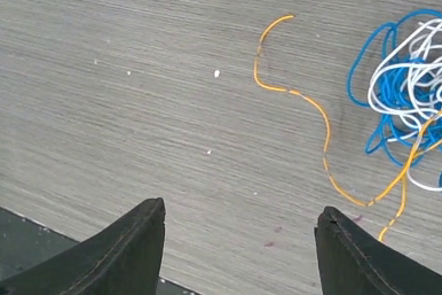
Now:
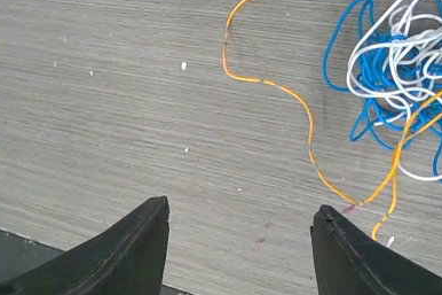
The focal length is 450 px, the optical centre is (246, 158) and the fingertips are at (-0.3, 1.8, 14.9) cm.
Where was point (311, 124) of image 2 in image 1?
[328, 137]
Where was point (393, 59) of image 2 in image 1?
[411, 80]
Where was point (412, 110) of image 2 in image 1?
[424, 129]
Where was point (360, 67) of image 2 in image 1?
[380, 85]
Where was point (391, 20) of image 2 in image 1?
[410, 47]
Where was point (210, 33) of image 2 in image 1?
[244, 46]
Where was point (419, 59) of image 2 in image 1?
[434, 83]
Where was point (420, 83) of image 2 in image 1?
[433, 105]
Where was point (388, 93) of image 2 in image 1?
[403, 111]
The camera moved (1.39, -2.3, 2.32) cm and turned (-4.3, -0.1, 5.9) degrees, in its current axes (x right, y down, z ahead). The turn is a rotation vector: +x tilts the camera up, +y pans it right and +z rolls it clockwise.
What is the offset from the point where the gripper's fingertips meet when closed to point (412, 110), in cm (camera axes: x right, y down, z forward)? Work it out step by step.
In image 1: (424, 129)
Lens distortion: small
With the camera's turn undone = (424, 129) rotated by (4.3, 0.1, -5.9) degrees = (421, 76)
Parallax in y = 76 - 110 = -34 px
Pixels from centre = 76 - 158 = -82 px
Depth = (focal length × move down - pixels from centre × move ahead) / parallax = (450 × (-2.3) - (-82) × 2.32) / (-34) = (-1035 - (-190.24)) / (-34) = -844.76 / (-34) = 24.8 cm
Right of the camera = (x - centre x) × depth / focal length = (412 - 246) × 24.8 / 450 = 9.1 cm
Down from the camera = (y - centre y) × depth / focal length = (110 - 158) × 24.8 / 450 = -2.6 cm
Offset = (right, down, depth) - fingertips = (9.1, -2.6, 24.8) - (-0.3, 1.8, 14.9) = (9.4, -4.4, 9.9) cm
Between the fingers? no
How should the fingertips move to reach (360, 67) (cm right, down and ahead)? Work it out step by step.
In image 1: (380, 85)
Lens distortion: small
With the camera's turn undone = (380, 85) rotated by (4.3, 0.1, -5.9) degrees = (373, 36)
Parallax in y = 36 - 67 = -31 px
Pixels from centre = 36 - 158 = -122 px
Depth = (focal length × move down - pixels from centre × move ahead) / parallax = (450 × (-2.3) - (-122) × 2.32) / (-31) = (-1035 - (-283.04)) / (-31) = -751.96 / (-31) = 24.3 cm
Right of the camera = (x - centre x) × depth / focal length = (360 - 246) × 24.3 / 450 = 6.2 cm
Down from the camera = (y - centre y) × depth / focal length = (67 - 158) × 24.3 / 450 = -4.9 cm
Offset = (right, down, depth) - fingertips = (6.2, -4.9, 24.3) - (-0.3, 1.8, 14.9) = (6.5, -6.7, 9.4) cm
Between the fingers? no
